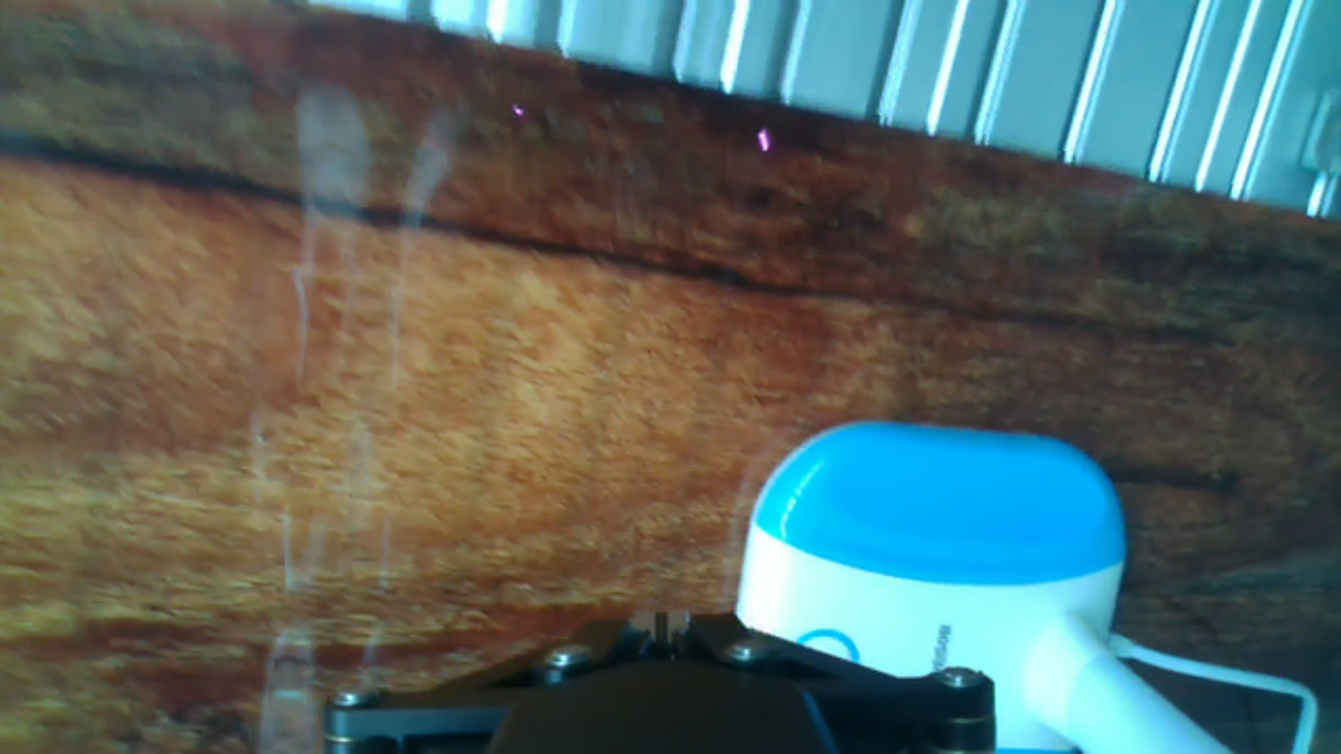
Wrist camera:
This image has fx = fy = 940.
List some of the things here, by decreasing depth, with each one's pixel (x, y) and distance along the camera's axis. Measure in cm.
1. corrugated metal panel: [1226, 97]; 36.9 cm
2. blue and white device: [897, 549]; 34.9 cm

